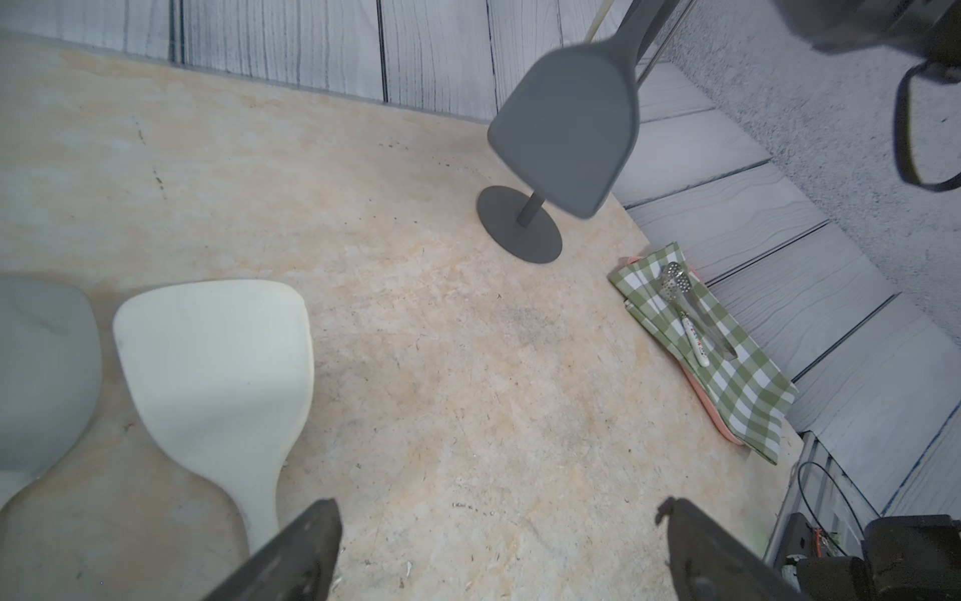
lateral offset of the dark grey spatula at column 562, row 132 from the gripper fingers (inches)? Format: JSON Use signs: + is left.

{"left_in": -2.1}

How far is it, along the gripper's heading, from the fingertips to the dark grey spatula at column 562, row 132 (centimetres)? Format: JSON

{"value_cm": 23.0}

